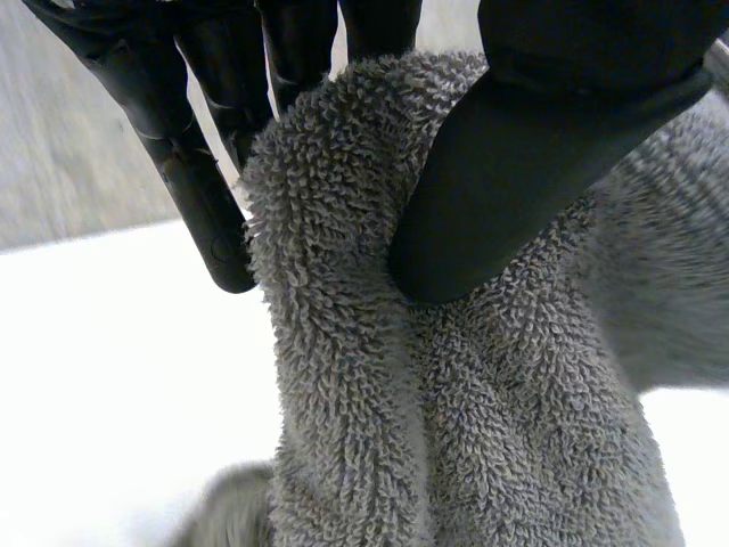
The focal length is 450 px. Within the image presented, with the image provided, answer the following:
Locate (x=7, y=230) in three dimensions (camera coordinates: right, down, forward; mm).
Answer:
(-464, -60, 574)

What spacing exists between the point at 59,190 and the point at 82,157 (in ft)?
0.177

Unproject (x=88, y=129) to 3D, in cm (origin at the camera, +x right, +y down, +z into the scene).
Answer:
(-37.5, -20.0, 59.9)

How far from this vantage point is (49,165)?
0.582 m

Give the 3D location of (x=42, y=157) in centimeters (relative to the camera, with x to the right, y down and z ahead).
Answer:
(-41.9, -15.5, 57.5)

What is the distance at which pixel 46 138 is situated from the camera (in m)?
0.570

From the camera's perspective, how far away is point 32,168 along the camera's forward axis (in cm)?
57.1

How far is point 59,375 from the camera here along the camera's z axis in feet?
1.283

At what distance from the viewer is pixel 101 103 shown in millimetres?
599

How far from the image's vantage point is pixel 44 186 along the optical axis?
1.924ft

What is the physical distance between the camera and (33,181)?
1.890 feet

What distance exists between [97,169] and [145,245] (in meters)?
0.125

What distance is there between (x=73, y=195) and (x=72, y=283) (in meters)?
0.165

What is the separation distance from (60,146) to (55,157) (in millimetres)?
17

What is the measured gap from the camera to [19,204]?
57.4 cm

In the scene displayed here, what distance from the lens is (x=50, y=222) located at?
0.603 metres
